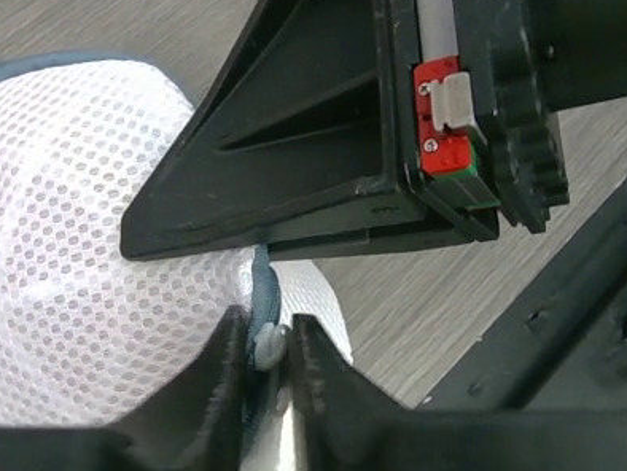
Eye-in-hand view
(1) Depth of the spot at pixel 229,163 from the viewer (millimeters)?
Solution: Around 146 mm.
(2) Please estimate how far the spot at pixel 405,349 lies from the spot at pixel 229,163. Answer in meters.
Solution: Close to 0.196 m.
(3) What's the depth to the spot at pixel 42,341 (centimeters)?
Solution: Close to 16.8 cm.
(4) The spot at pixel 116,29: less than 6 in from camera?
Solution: No
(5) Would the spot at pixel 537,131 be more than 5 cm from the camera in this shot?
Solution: Yes
